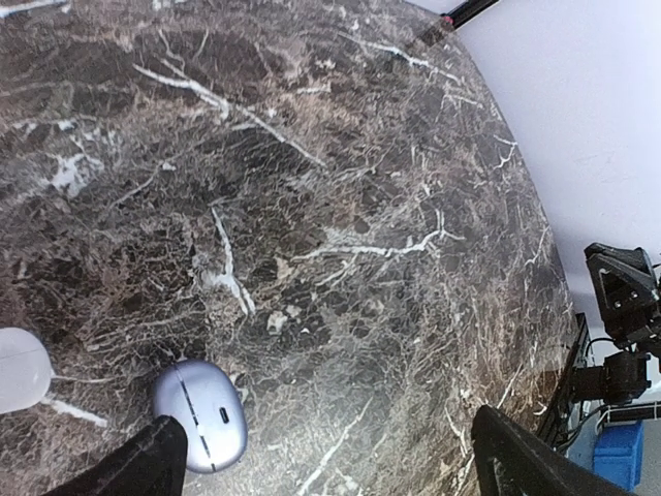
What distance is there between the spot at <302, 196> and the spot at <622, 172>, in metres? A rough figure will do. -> 0.66 metres
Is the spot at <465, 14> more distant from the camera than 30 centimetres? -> yes
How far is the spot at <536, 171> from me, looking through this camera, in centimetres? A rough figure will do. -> 65 centimetres
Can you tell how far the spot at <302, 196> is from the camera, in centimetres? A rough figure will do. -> 26 centimetres
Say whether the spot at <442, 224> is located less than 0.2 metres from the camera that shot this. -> no
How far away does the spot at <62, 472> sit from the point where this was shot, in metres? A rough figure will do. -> 0.13 metres
